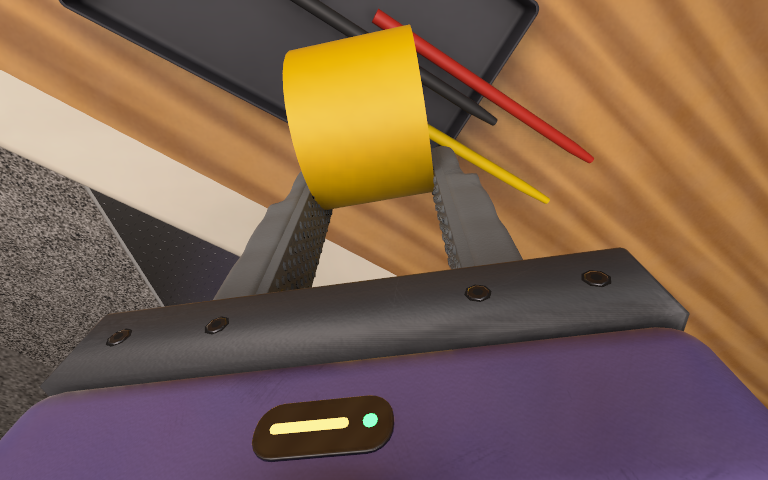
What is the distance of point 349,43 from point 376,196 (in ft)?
0.197

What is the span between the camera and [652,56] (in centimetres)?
39.1

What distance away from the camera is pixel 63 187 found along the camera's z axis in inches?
52.88

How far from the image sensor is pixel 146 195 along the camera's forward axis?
1.372ft

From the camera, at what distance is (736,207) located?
49.8cm

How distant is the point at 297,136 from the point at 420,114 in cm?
4.6

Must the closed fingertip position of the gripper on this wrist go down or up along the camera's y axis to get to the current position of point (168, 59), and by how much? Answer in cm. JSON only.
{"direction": "up", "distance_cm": 12.7}

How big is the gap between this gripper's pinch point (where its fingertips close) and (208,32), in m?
0.274

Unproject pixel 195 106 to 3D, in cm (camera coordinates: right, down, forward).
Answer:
(-18.7, -13.3, 37.6)

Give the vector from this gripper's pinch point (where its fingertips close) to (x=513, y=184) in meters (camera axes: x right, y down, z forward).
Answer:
(0.144, -0.032, 0.229)

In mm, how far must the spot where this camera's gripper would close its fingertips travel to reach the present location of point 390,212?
273

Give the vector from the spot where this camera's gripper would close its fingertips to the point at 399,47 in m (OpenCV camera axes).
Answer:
(0.008, -0.041, -0.046)

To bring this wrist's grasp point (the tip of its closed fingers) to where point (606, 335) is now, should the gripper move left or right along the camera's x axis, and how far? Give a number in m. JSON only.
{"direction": "right", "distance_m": 0.036}

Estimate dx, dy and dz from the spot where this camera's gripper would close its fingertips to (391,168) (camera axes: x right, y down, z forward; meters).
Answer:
(0.006, 0.001, -0.037)

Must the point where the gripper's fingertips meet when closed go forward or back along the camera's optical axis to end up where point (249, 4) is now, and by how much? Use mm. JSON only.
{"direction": "forward", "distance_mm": 151}

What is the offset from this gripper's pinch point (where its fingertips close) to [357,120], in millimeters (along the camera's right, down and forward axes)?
(-7, -15, -46)

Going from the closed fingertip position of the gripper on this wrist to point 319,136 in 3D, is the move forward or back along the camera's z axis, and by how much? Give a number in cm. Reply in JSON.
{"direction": "back", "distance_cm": 4.4}

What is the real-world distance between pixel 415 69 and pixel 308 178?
5.6 centimetres

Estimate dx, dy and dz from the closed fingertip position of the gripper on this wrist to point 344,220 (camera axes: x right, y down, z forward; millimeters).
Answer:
(-45, 5, 272)

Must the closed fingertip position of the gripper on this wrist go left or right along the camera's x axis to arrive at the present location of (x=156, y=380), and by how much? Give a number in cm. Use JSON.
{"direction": "left", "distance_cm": 3.7}
